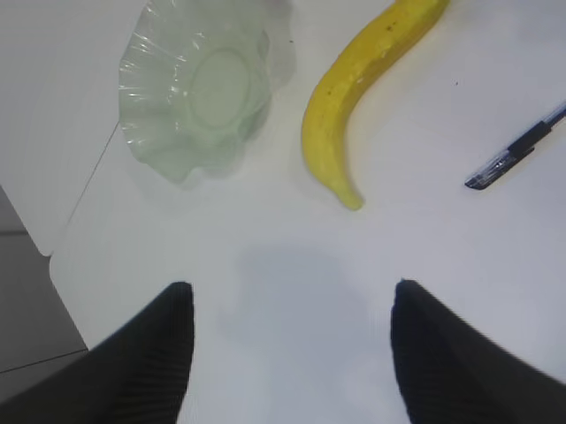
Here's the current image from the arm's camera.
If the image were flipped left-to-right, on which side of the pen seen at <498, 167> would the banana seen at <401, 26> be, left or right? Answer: Right.
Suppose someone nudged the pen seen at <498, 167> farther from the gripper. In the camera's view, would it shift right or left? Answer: Right.
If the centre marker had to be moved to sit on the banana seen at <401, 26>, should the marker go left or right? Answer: Right.
